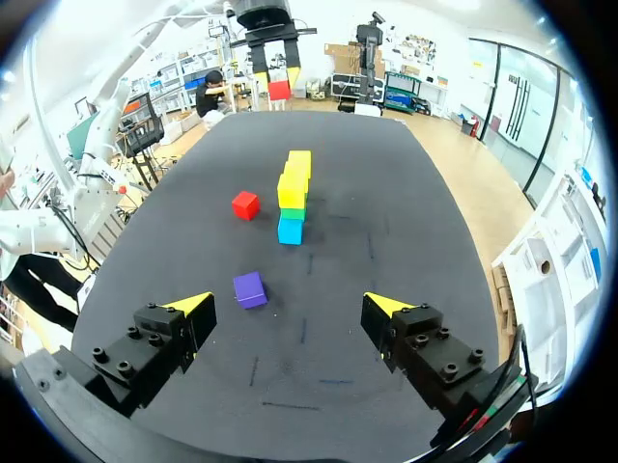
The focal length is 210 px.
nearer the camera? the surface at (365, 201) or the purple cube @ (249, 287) purple cube @ (249, 287)
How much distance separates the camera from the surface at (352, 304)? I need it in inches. 8.7
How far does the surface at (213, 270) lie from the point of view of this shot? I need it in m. 0.259
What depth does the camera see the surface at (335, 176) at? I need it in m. 0.384
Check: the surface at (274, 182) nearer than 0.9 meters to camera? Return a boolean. true
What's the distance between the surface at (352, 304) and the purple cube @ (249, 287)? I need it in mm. 120
